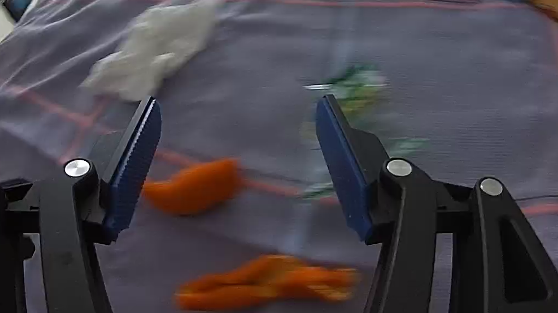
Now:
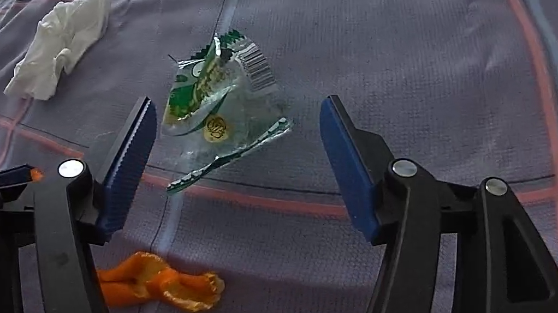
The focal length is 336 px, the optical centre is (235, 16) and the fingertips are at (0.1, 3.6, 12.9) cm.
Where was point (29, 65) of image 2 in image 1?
[119, 63]
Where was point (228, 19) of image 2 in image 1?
[343, 51]
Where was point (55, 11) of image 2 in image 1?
[150, 13]
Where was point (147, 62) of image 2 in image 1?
[262, 80]
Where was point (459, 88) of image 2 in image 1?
[525, 127]
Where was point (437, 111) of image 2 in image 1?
[509, 143]
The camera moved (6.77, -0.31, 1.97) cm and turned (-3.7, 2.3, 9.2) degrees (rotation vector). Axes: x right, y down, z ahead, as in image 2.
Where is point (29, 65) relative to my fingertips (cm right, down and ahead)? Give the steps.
Match in image 1: (119, 63)
Lens distortion: too large to triangulate
Depth by eye ≈ 22.6 cm
Right of the camera ≈ -16.3 cm
Down from the camera ≈ 3.8 cm
Offset = (right, down, depth) − fingertips = (-16.3, 3.8, 22.6) − (0.1, 3.6, 12.9) = (-16.4, 0.2, 9.7) cm
Would the fingertips close on that exact spot? no
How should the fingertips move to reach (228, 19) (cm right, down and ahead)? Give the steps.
Match in image 1: (343, 51)
Lens distortion: small
With the camera's turn undone = (343, 51) rotated by (3.7, -2.3, -9.2) degrees = (330, 13)
Disparity in x = 330 − 228 = 102 px
Pixels from centre = 330 − 235 = 95 px
Depth = (focal length × move right − pixels from centre × move ahead) ÷ disparity = (336 × 6.77 − 95 × 1.97) ÷ 102 = (2274.72 − 187.15) ÷ 102 = 2087.57 ÷ 102 = 20.5 cm
Right of the camera = (x − centre x) × depth ÷ focal length = (228 − 235) × 20.5 ÷ 336 = -0.4 cm
Down from the camera = (y − centre y) × depth ÷ focal length = (19 − 16) × 20.5 ÷ 336 = 0.2 cm
Offset = (right, down, depth) − fingertips = (-0.4, 0.2, 20.5) − (0.1, 3.6, 12.9) = (-0.5, -3.4, 7.6) cm
Would the fingertips close on that exact spot? no
